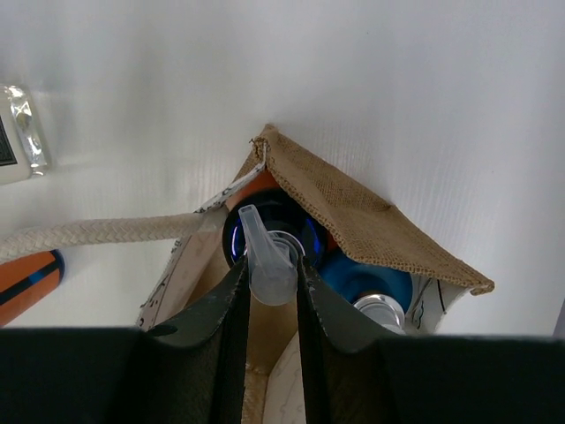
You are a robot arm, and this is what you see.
Which is closest to the camera between the spot at x=255, y=285 and the spot at x=450, y=12?
The spot at x=255, y=285.

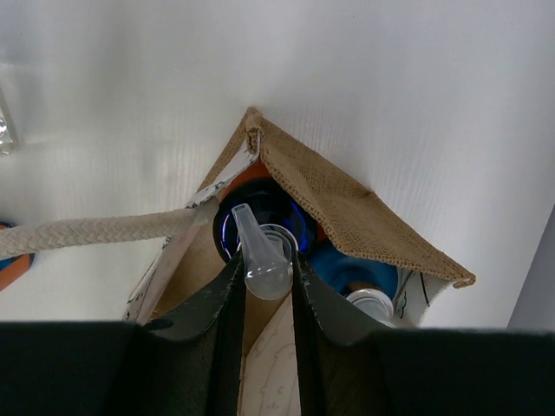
Which is closest to the camera between the spot at x=466, y=164 and the spot at x=222, y=399?
The spot at x=222, y=399.

